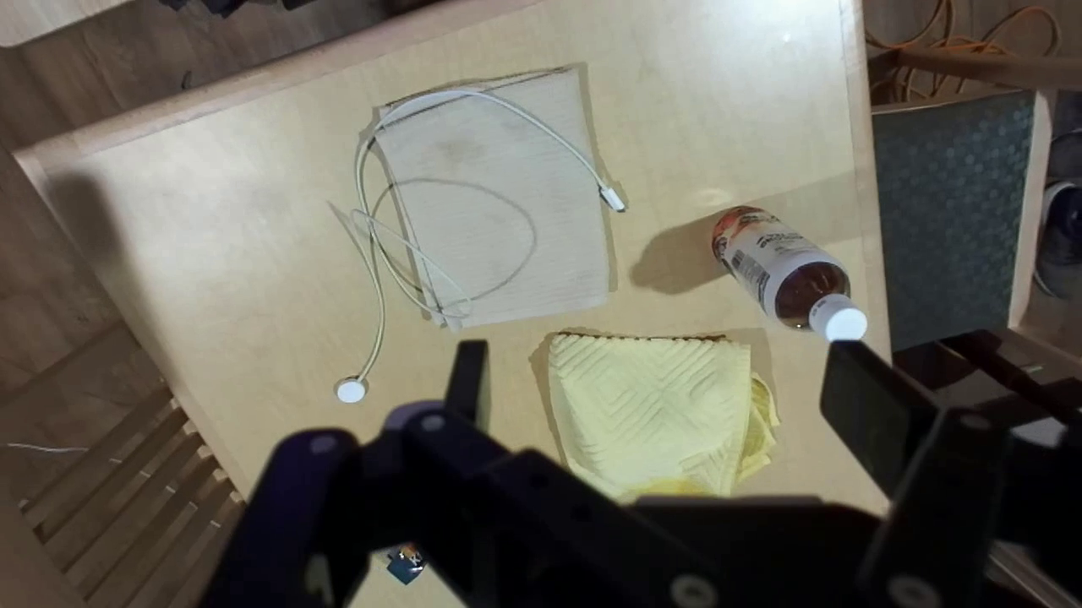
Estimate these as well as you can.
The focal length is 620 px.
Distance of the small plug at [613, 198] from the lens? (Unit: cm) I'd estimate 58.1 centimeters.
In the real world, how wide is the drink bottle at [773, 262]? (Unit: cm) It measures about 6.6 centimeters.
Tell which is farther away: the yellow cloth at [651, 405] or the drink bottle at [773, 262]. The yellow cloth.
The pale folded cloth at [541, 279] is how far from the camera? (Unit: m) That's 0.609 meters.
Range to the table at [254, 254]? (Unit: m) It's about 0.601 meters away.
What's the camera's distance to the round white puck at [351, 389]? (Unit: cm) Approximately 65.7 centimeters.
